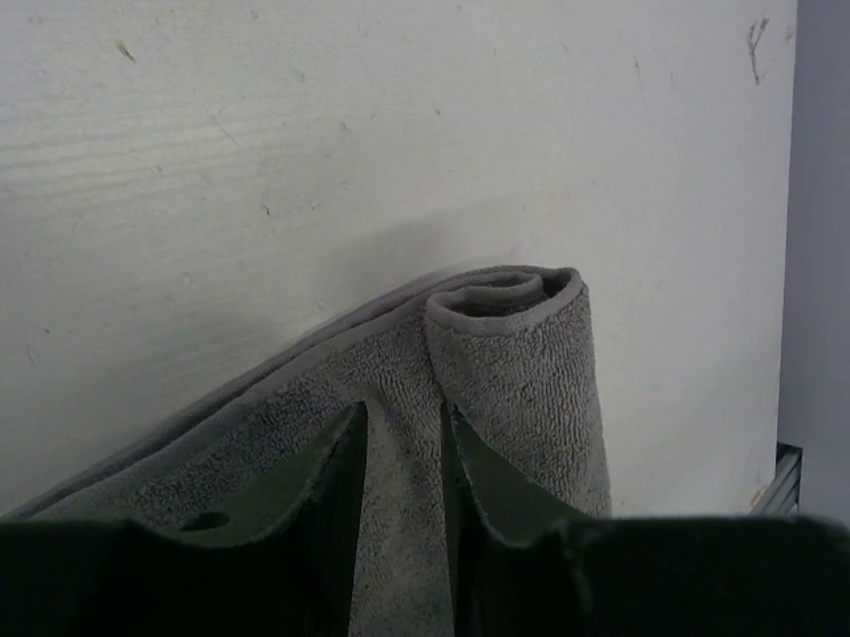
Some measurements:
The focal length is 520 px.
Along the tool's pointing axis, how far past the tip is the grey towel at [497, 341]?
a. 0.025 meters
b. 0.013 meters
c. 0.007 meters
a. 0.025 meters
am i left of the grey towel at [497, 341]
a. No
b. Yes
b. Yes
